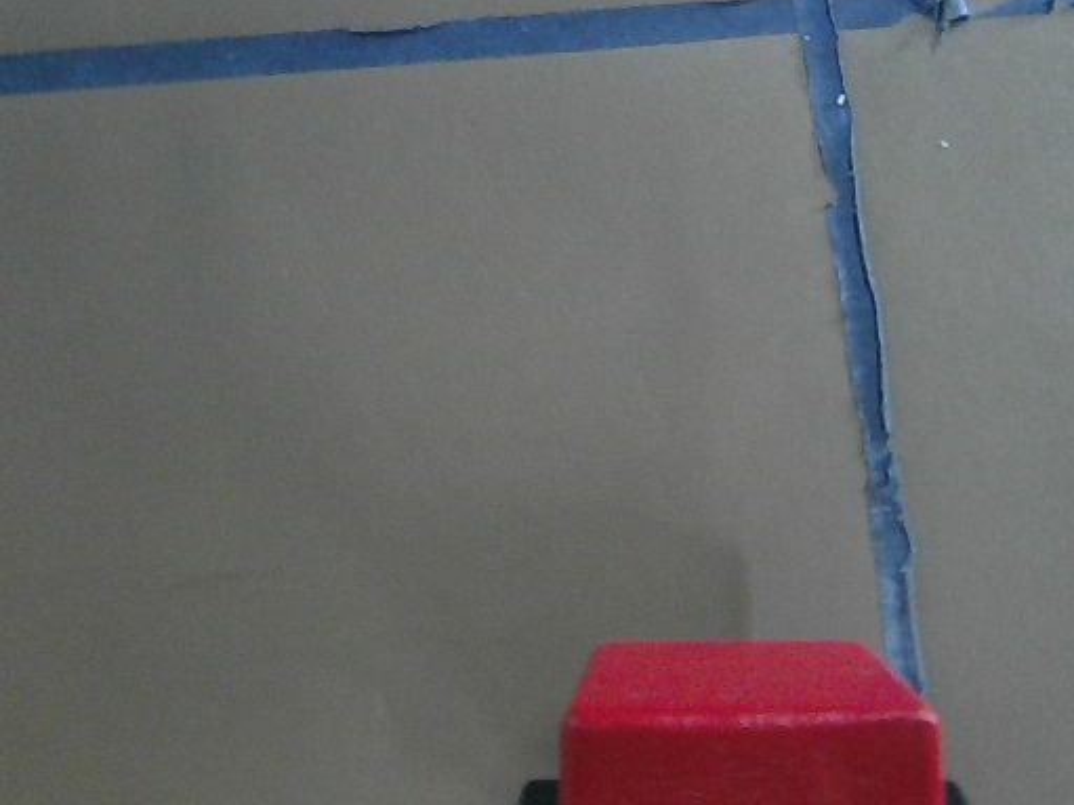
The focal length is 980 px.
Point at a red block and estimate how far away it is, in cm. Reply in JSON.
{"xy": [721, 721], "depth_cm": 12.9}
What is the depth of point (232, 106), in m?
0.221
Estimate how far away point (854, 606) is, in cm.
21.2
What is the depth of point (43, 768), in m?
0.193
